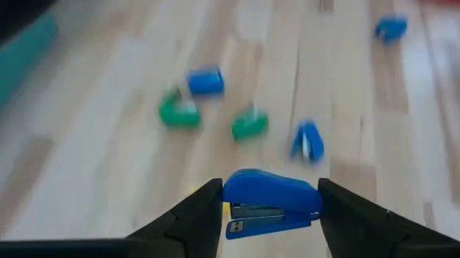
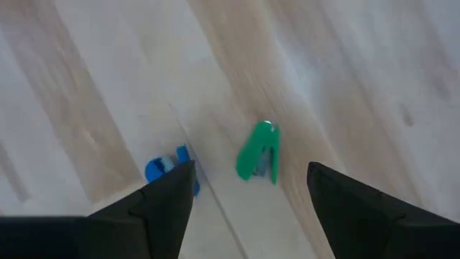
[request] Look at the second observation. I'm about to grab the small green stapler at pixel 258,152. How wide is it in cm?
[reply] 2.5 cm
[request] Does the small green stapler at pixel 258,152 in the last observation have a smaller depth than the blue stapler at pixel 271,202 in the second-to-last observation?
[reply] no
